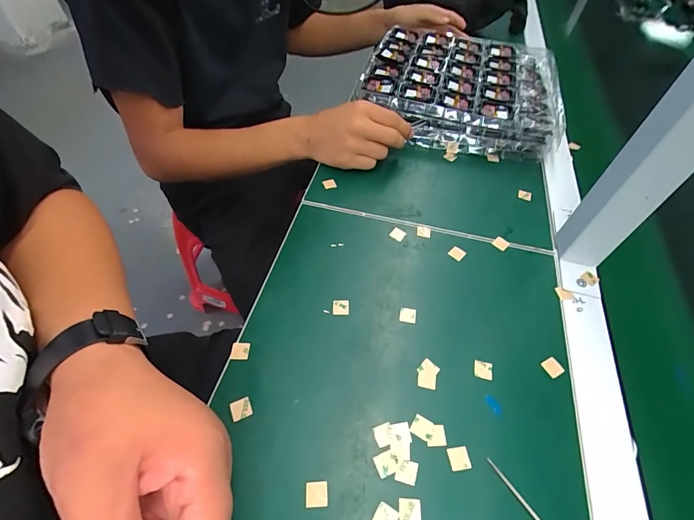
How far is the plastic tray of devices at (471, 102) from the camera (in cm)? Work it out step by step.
Edge pixels: (352, 92), (566, 124)
Actual span ≈ 33.9 cm
Span in pixels = sqrt((566 - 352)^2 + (124 - 92)^2) = 216 px
Focal length ≈ 360 px
Distance from the camera = focal length * actual span / span in pixels = 360 * 33.9 / 216 = 56.5 cm
